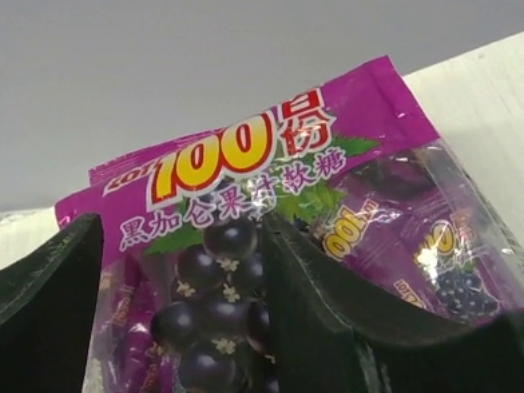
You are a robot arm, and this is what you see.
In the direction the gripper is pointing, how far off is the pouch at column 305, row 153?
2.0 cm

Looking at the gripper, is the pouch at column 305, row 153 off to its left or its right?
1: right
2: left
1: right

